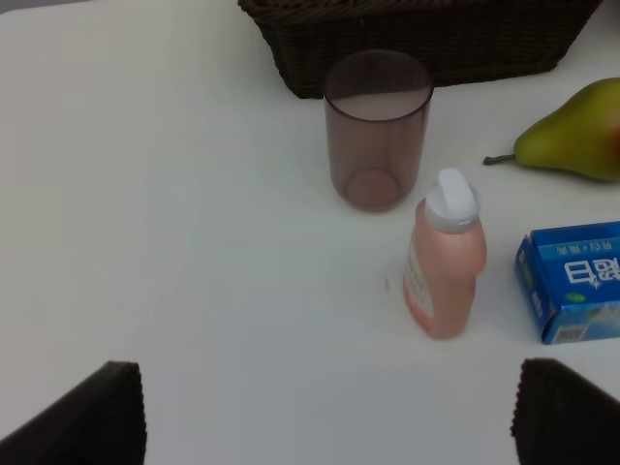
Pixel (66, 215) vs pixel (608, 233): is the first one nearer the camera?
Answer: No
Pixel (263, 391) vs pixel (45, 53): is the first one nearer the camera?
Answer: Yes
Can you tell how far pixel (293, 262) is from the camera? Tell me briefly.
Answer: Looking through the camera, pixel (293, 262) is about 34.0 centimeters away.
